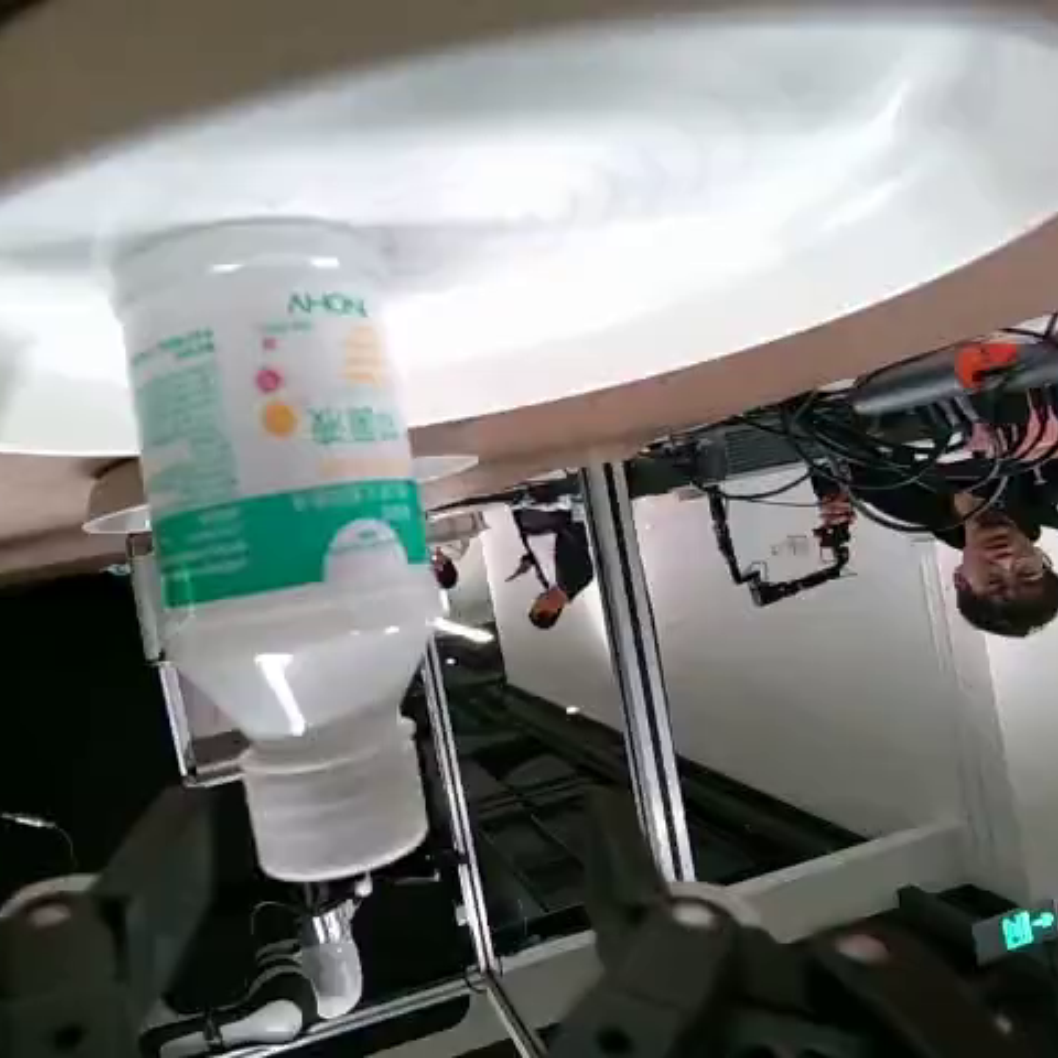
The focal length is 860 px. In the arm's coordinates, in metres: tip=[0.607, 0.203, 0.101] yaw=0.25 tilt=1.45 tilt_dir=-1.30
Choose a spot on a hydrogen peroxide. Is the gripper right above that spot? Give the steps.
Hydrogen peroxide: at (278, 554)
Going straight down, the gripper lands at: (401, 818)
Offset right in the image ≈ -0.007 m
Offset up in the image ≈ 0.026 m
Image right, in the arm's axes = (cos(yaw), sin(yaw)) = (cos(0.25), sin(0.25)) = (0.969, 0.247)
Image up, in the arm's axes = (-sin(yaw), cos(yaw)) = (-0.247, 0.969)
Move = offset right · image right + offset up · image up = -0.007 · (0.969, 0.247) + 0.026 · (-0.247, 0.969) = (-0.013, 0.023) m
New position = tip + move = (0.607, 0.203) + (-0.013, 0.023) = (0.594, 0.226) m
Length of the move = √((-0.013)² + 0.023²) = 0.026 m
Lined up (within 0.02 m)? 0.026 ≥ 0.02, so no
